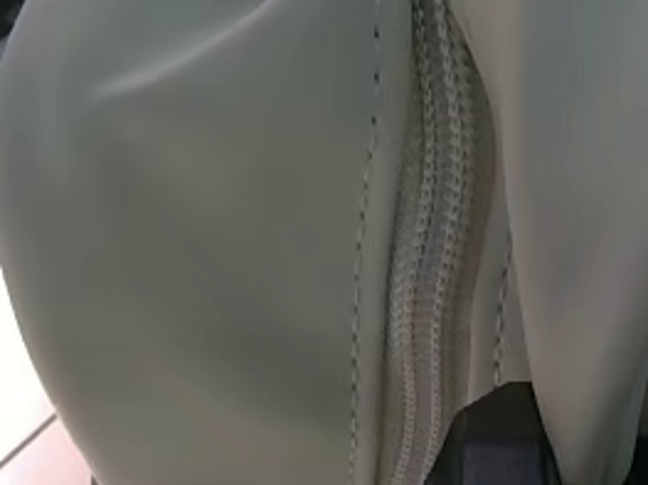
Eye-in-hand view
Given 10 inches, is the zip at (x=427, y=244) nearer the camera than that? yes
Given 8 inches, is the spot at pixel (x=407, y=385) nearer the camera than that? yes
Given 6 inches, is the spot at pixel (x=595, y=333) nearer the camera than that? yes
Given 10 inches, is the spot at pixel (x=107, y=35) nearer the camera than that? yes
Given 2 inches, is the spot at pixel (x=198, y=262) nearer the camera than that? no
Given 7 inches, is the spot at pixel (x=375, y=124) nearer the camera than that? yes
